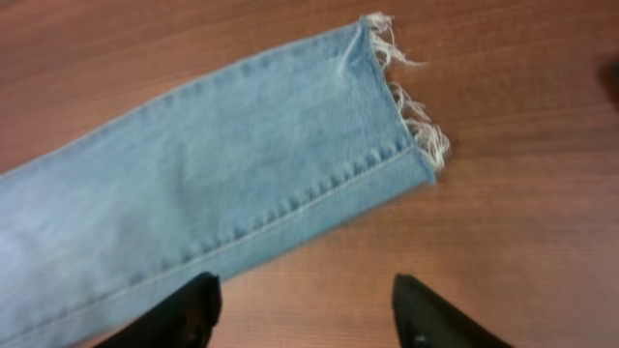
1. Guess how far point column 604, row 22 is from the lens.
Depth: 180 mm.
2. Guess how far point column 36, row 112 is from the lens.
Depth: 308 mm.
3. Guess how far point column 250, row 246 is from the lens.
Depth: 220 mm.
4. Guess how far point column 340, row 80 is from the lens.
Depth: 220 mm.
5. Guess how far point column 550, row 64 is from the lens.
Depth: 184 mm.
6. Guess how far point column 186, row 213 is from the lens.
Depth: 239 mm.
